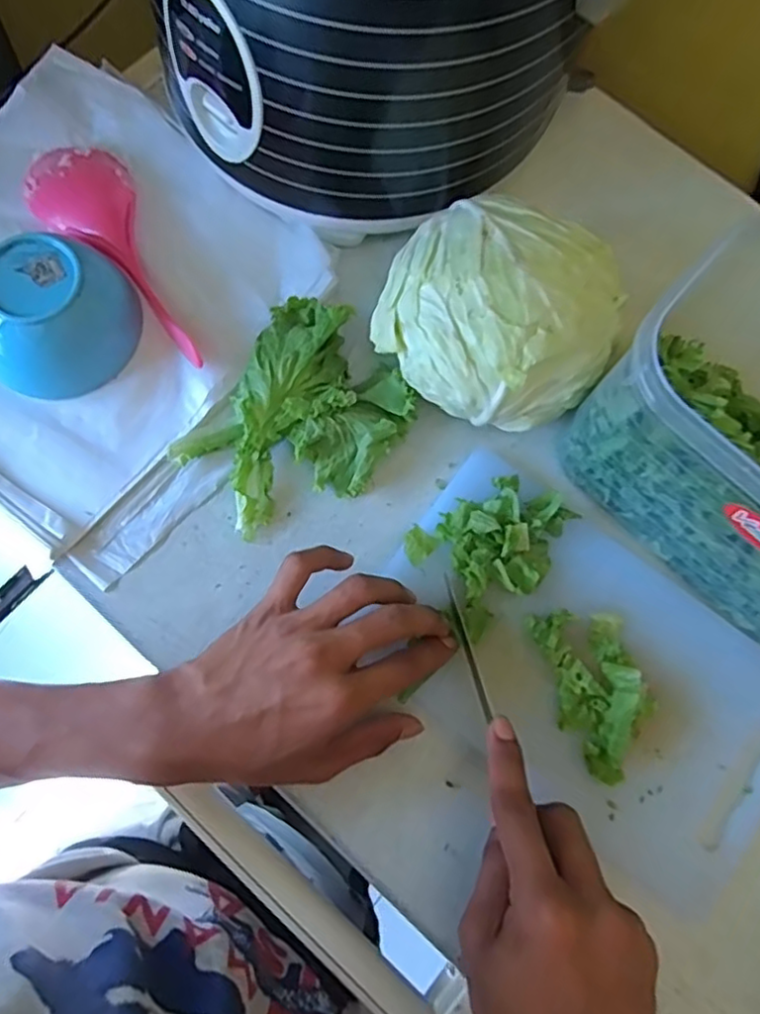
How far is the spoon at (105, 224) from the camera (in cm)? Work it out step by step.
Edge pixels: (24, 194), (204, 363)
Physical size across the line of sight ≈ 15.6 cm
Apparent size = √((204 − 24)² + (363 − 194)²) = 247 px
Focal length ≈ 650 px
Depth = focal length × physical size / apparent size = 650 × 15.6 / 247 = 41.1 cm
